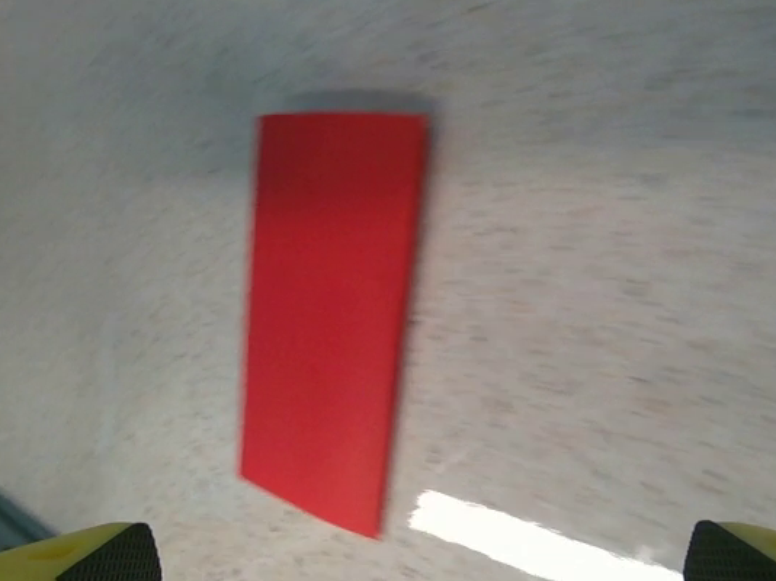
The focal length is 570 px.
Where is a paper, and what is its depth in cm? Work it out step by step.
Position in the image: (332, 314)
Edge pixels: (317, 518), (346, 112)
Apparent size = sqrt((346 - 317)**2 + (518 - 112)**2) = 407 px
Actual size ~ 19.9 cm
Depth = focal length * actual size / apparent size = 570 * 19.9 / 407 = 27.9 cm
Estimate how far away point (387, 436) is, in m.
0.264
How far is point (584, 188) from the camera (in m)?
0.204
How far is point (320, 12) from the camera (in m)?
0.274
